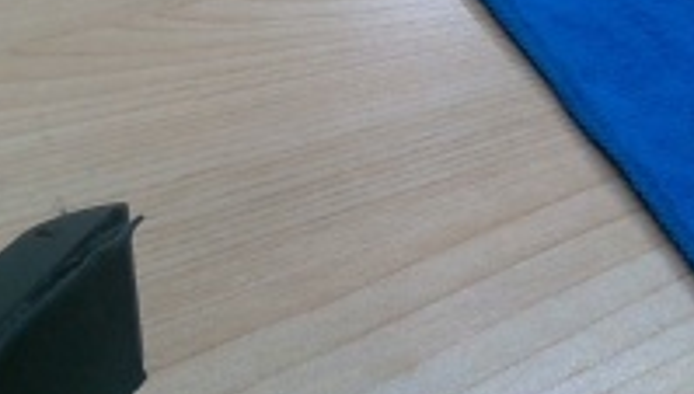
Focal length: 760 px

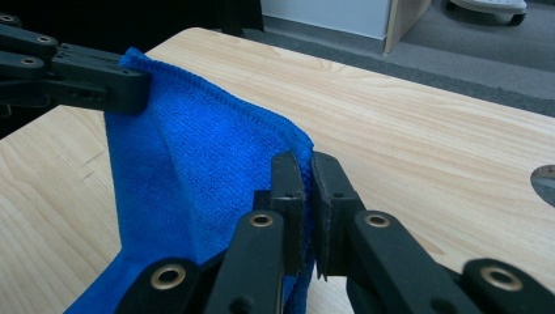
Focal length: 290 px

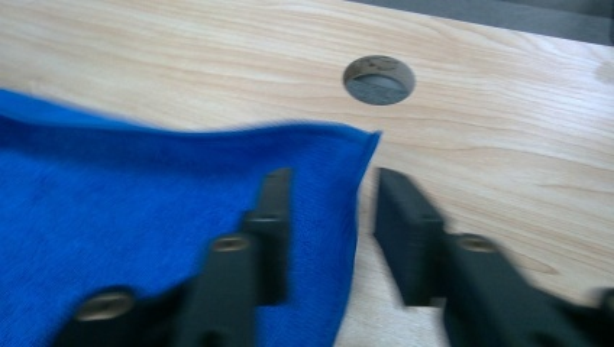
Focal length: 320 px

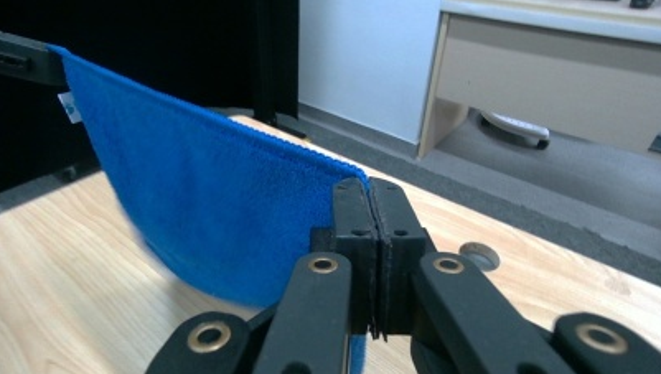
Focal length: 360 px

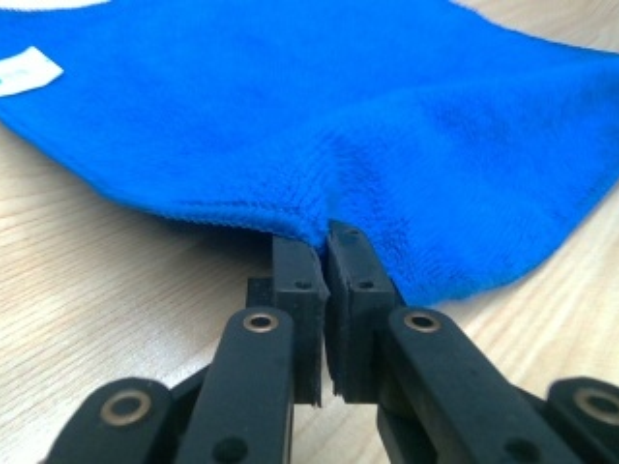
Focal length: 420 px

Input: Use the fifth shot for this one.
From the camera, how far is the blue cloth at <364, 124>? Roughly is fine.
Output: About 17 cm.
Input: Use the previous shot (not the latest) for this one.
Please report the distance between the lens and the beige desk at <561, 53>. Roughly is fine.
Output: About 121 cm.
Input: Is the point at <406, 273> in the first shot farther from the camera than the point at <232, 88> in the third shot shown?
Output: No.
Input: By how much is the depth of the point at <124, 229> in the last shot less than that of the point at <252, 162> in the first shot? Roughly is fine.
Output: 3 cm.
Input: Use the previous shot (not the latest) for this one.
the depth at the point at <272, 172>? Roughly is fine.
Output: About 15 cm.
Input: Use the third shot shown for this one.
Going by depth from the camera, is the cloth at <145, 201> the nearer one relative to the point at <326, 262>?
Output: No.
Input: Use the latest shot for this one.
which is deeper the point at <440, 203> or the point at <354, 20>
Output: The point at <354, 20>.
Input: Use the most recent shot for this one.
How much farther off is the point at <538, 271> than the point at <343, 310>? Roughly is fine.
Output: About 10 cm.
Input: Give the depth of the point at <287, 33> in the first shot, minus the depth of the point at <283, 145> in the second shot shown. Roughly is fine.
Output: 11 cm.
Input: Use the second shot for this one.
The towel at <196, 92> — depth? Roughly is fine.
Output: About 14 cm.
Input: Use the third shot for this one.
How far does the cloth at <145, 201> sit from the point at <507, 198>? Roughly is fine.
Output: About 20 cm.
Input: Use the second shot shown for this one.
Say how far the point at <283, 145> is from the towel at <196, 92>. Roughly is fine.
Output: About 7 cm.
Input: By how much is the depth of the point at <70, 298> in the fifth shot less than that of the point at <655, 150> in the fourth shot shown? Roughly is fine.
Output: 103 cm.
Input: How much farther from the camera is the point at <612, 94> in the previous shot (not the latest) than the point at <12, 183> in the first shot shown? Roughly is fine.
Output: 99 cm.
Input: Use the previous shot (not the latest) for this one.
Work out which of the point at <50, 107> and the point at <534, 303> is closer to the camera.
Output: The point at <534, 303>.
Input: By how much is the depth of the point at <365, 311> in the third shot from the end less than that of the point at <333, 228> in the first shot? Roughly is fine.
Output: 3 cm.
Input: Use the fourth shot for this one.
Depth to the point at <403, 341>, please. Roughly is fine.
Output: About 35 cm.
